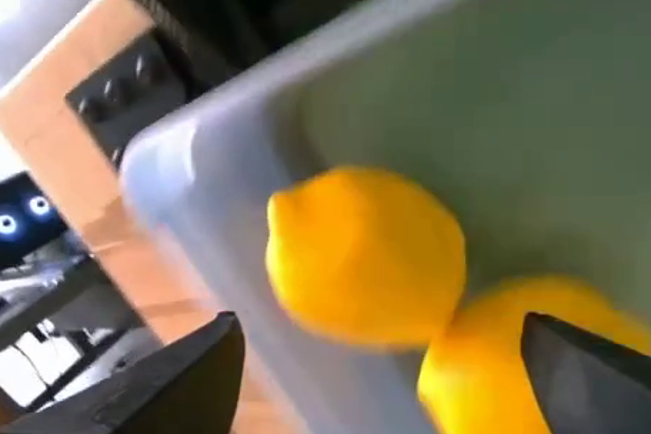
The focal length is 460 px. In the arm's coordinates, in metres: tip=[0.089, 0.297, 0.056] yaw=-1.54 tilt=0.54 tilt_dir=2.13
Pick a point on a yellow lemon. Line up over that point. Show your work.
Yellow lemon: at (366, 259)
Spot straight below the gripper: (420, 277)
Gap right in the image ≈ -0.013 m
Gap up in the image ≈ 0.006 m
Image right, in the arm's axes = (cos(yaw), sin(yaw)) = (cos(-1.54), sin(-1.54)) = (0.031, -1.000)
Image up, in the arm's axes = (-sin(yaw), cos(yaw)) = (1.000, 0.031)
Move = gap right × image right + gap up × image up = -0.013 × (0.031, -1.000) + 0.006 × (1.000, 0.031) = (0.006, 0.013) m
Goal = tip + move = (0.089, 0.297) + (0.006, 0.013) = (0.095, 0.310) m
Length of the move = √(0.006² + 0.013²) = 0.014 m
Lined up already (within 0.02 m)? 0.014 < 0.02, so yes
